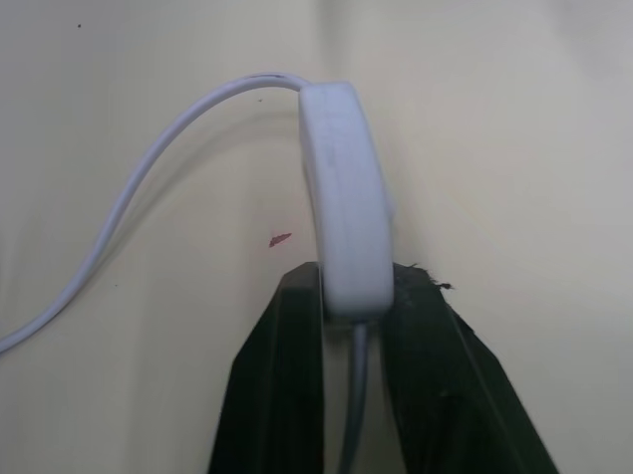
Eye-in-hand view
point (394, 293) further from lens than point (422, 232)
=> no
what depth is point (243, 355) at
(in inches)
=> 2.7 inches
From the camera's point of view, is the switch more than 6.3 inches away?
=> no
